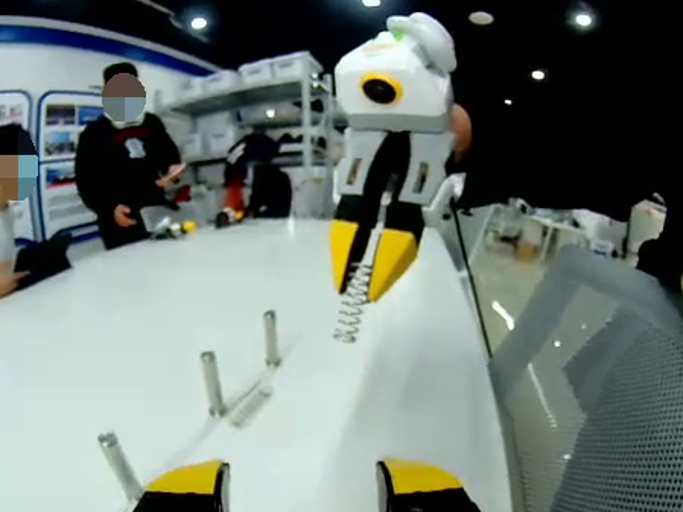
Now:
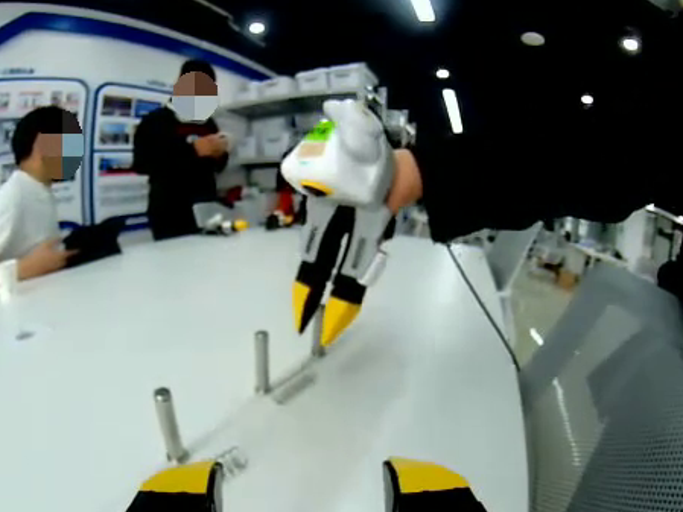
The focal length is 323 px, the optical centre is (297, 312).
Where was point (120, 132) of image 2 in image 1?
[65, 141]
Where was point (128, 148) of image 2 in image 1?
[72, 157]
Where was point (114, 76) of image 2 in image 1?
[57, 84]
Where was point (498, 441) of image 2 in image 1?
[473, 440]
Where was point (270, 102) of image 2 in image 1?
[213, 97]
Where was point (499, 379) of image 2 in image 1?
[468, 369]
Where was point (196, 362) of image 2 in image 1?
[148, 385]
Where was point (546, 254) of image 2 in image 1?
[503, 228]
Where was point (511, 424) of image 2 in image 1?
[486, 419]
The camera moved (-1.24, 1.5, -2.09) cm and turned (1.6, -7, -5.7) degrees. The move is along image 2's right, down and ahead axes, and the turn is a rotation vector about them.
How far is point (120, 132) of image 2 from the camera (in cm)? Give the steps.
Same point in image 1: (65, 141)
Lens distortion: too large to triangulate
Depth by eye: about 181.6 cm
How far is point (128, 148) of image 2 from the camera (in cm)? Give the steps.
Same point in image 1: (72, 157)
Lens distortion: too large to triangulate
Depth by eye: about 191.9 cm
